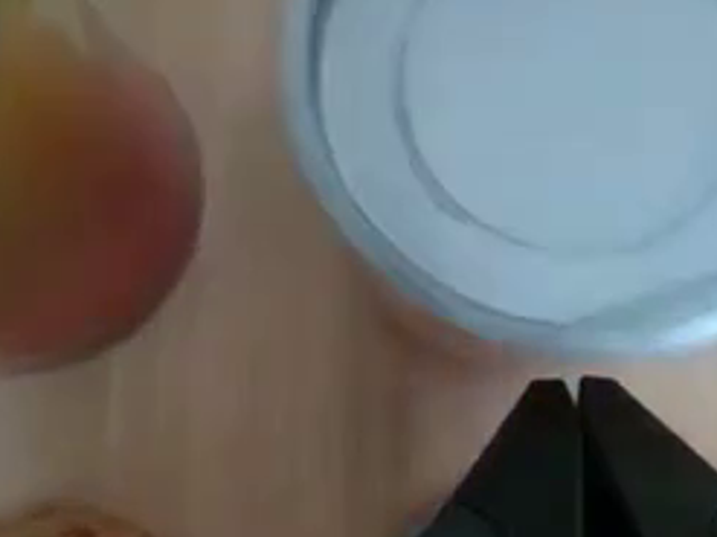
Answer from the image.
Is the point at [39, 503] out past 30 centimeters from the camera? Nope
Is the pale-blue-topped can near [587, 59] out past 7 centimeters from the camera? Yep
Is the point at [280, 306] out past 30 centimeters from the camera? Nope
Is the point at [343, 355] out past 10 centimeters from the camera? Yep
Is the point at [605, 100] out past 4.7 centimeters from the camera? Yep
